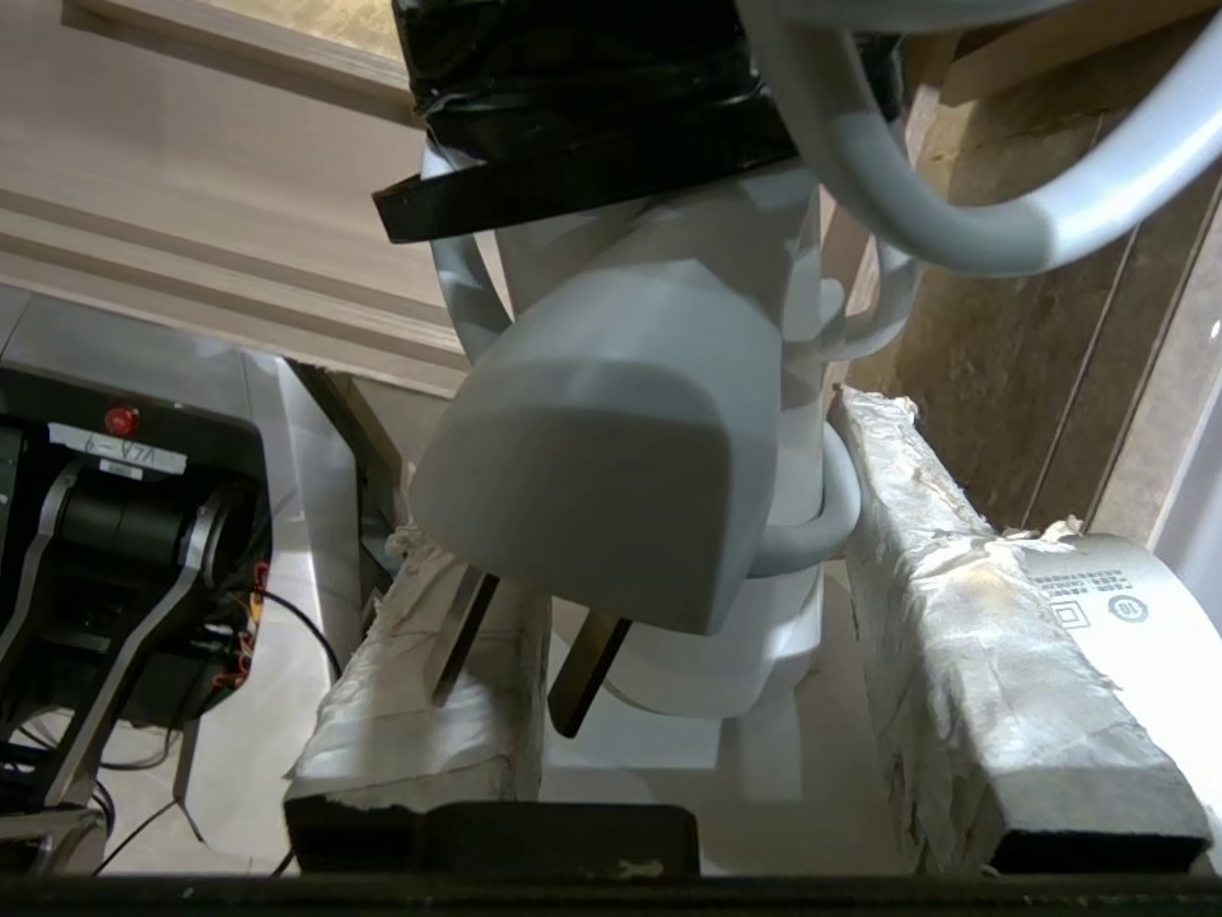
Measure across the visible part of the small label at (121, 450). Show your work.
Physical size ≈ 12.8 cm
Edges: (49, 431), (184, 467)
Apparent size = √((184 - 49)² + (467 - 431)²) = 140 px
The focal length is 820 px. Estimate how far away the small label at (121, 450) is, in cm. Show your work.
Depth = focal length · physical size / apparent size = 820 · 12.8 / 140 = 75.0 cm
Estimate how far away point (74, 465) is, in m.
0.820
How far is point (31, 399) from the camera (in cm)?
76.3
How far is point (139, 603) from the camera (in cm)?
88.7
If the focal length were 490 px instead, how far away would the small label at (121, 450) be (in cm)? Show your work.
Depth = focal length · physical size / apparent size = 490 · 12.8 / 140 = 44.8 cm
